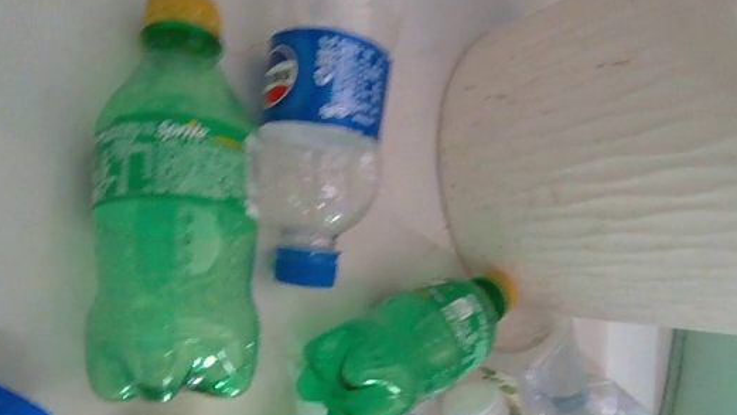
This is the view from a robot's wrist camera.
From the camera's viewpoint, the farther of the green bottle at (171, 317) and the blue label at (328, 75) is the blue label.
The blue label at (328, 75) is approximately 5.5 centimeters in width.
The blue label at (328, 75) and the green bottle at (171, 317) are 12.3 centimeters apart.
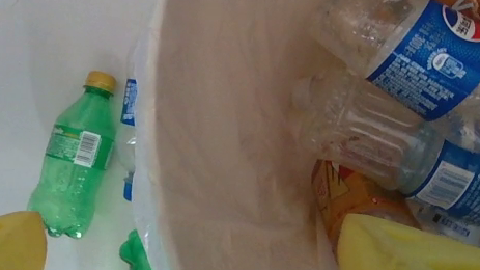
The green-labelled bottle at (79, 149) is approximately 5.8 centimeters in width.
